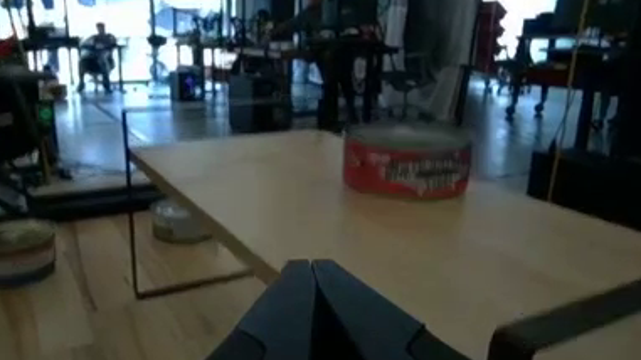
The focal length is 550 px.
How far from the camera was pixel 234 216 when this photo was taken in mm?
309

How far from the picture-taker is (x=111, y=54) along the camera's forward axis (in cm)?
390.9

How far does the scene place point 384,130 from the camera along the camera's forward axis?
387mm

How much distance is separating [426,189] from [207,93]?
13.106 feet

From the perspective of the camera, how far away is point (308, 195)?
13.81 inches

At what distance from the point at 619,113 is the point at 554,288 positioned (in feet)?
10.07

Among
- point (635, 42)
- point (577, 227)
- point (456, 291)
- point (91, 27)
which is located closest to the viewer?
point (456, 291)

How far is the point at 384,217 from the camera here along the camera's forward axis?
319 mm

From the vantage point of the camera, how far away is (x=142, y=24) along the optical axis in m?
3.97

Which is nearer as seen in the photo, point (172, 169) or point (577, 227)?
point (577, 227)

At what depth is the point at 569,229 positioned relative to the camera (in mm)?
309

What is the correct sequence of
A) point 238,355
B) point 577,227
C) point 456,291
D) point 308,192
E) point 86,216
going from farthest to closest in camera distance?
1. point 86,216
2. point 308,192
3. point 577,227
4. point 456,291
5. point 238,355

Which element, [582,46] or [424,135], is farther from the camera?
[582,46]

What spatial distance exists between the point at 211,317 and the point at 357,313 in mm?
416

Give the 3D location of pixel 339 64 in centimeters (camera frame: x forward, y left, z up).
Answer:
(379.9, -11.4, 79.1)

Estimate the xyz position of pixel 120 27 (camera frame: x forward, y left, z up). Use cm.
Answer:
(391.4, 149.2, 113.2)

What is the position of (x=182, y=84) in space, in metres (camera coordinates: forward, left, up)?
(4.094, 1.065, 0.728)

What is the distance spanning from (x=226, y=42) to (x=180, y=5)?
1.464 feet

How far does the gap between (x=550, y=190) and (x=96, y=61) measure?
10.425 feet

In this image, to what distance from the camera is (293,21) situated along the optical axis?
3934mm

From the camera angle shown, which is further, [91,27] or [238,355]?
[91,27]

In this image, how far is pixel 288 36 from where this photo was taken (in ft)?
13.30

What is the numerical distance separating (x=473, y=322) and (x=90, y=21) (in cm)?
420.0
